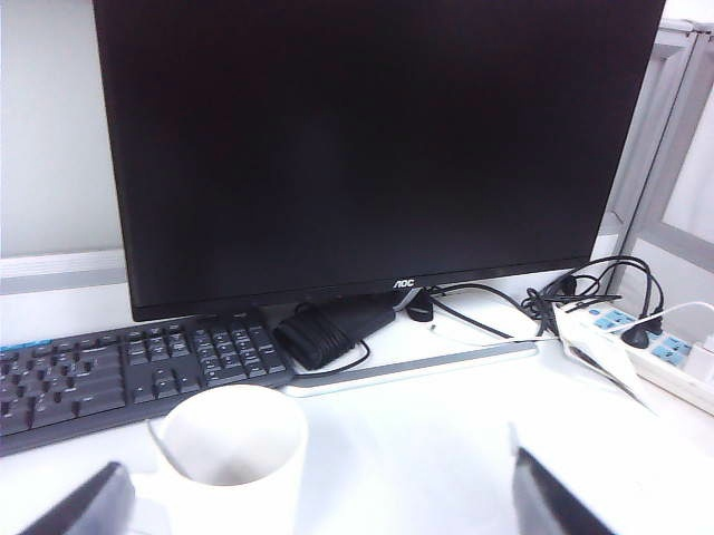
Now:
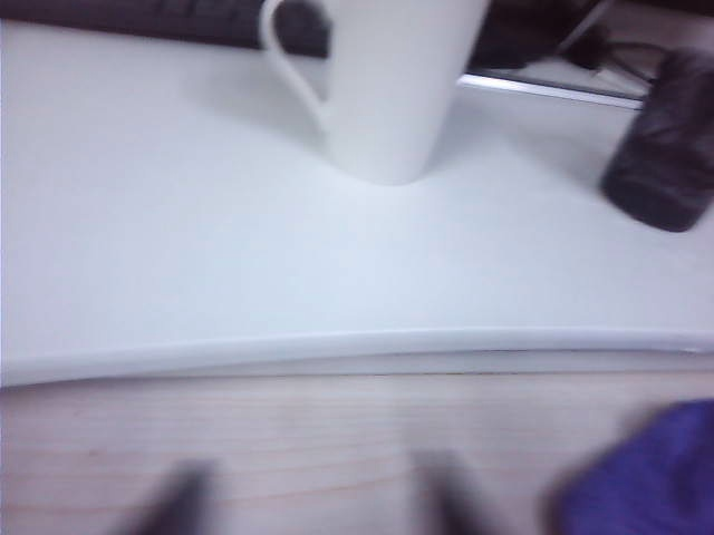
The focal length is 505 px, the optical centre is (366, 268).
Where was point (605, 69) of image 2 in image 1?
[439, 315]
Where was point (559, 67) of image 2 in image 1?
[401, 327]
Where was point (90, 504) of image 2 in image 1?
out of view
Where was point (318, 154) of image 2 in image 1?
out of view
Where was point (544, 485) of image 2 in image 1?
out of view
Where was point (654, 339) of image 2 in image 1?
out of view
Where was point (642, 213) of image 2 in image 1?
out of view
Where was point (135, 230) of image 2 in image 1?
out of view
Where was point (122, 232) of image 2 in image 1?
out of view
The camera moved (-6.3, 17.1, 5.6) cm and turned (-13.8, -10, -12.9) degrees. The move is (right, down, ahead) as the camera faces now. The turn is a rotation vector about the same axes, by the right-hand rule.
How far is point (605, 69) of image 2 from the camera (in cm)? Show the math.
Same point in image 1: (439, 315)
Lens distortion: small
Without the rotation = (439, 315) rotated by (13.8, 10, 12.9) degrees = (533, 219)
Parallax in y = 219 − 69 = 150 px
Pixels from centre = 219 − 268 = -49 px
Depth = (focal length × move down − pixels from centre × move ahead) ÷ parallax = (505 × 17.1 − (-49) × 5.6) ÷ 150 = (8635.5 − (-274.4)) ÷ 150 = 8909.9 ÷ 150 = 59.4 cm
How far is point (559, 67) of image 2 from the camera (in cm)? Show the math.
Same point in image 1: (401, 327)
Lens distortion: small
Without the rotation = (401, 327) rotated by (13.8, 10, 12.9) degrees = (490, 222)
Parallax in y = 222 − 67 = 155 px
Pixels from centre = 222 − 268 = -46 px
Depth = (focal length × move down − pixels from centre × move ahead) ÷ parallax = (505 × 17.1 − (-46) × 5.6) ÷ 155 = (8635.5 − (-257.6)) ÷ 155 = 8893.1 ÷ 155 = 57.4 cm
